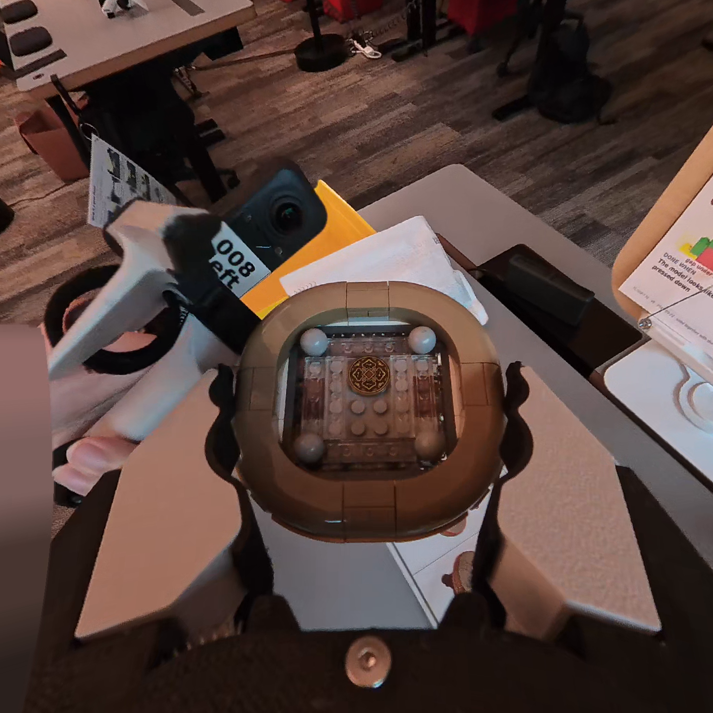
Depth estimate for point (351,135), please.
Approximately 2395 millimeters.
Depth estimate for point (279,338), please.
Approximately 147 millimeters.
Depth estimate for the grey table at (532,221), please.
Approximately 707 millimeters.
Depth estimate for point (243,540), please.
Approximately 69 millimeters.
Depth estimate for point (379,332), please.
Approximately 156 millimeters.
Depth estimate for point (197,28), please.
Approximately 1338 millimeters.
